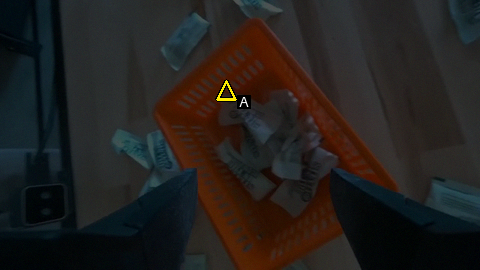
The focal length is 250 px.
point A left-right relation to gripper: Left
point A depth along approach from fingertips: 5.0in
